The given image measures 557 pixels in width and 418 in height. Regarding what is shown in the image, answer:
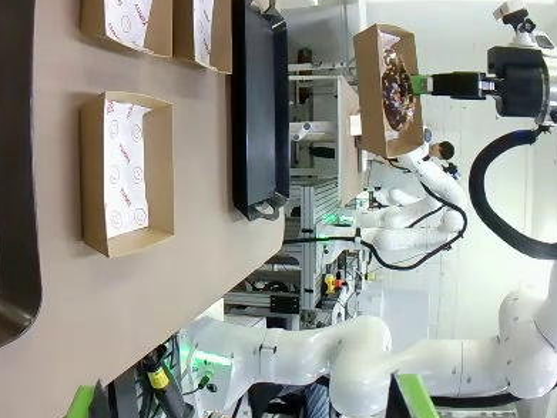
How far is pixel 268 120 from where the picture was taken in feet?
3.195

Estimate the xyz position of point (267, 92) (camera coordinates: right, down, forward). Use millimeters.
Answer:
(-20, -223, 970)

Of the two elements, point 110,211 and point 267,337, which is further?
point 267,337

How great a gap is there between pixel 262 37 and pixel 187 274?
0.506 metres

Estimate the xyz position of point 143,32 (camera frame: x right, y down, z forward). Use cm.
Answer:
(-14.1, -18.8, 51.4)

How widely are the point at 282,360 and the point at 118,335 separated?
21.99 inches

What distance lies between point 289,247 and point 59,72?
221.5 centimetres

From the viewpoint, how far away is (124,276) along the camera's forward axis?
501 millimetres

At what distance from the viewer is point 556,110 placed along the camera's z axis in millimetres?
556

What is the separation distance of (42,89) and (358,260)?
292.9cm

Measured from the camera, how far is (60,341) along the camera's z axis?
0.395 m

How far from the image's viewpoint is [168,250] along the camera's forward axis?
59.8cm

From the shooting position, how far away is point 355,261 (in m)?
3.152

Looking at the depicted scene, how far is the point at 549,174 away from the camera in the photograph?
411.9 centimetres

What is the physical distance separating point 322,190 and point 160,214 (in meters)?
2.279

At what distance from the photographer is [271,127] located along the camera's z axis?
1004 millimetres

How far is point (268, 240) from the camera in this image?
3.298ft

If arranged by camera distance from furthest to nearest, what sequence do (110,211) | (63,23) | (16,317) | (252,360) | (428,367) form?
(252,360)
(428,367)
(110,211)
(63,23)
(16,317)

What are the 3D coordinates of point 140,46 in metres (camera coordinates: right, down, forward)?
(-0.140, -0.167, 0.499)

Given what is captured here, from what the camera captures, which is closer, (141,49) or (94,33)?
(94,33)

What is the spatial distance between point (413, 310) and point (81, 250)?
2.659m

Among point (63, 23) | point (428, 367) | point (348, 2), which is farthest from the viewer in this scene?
point (348, 2)
